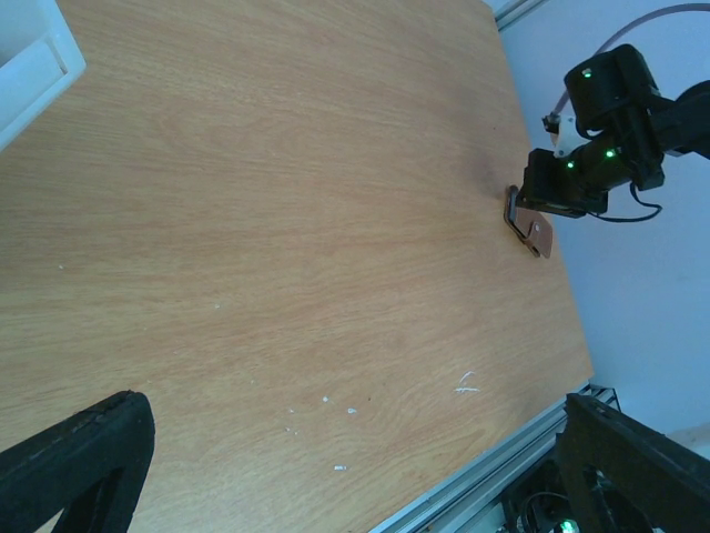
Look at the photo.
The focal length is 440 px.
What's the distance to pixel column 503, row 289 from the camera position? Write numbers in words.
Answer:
Fifty-nine centimetres.
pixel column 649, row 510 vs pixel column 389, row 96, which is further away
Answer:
Pixel column 389, row 96.
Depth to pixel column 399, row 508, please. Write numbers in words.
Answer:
Thirty-eight centimetres.
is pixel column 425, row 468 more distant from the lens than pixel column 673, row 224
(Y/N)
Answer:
N.
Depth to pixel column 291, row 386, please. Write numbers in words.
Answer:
Thirty-four centimetres.
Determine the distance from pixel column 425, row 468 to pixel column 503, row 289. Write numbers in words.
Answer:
Twenty-seven centimetres.
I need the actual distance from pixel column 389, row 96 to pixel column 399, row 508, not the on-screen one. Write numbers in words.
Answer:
Forty-four centimetres.
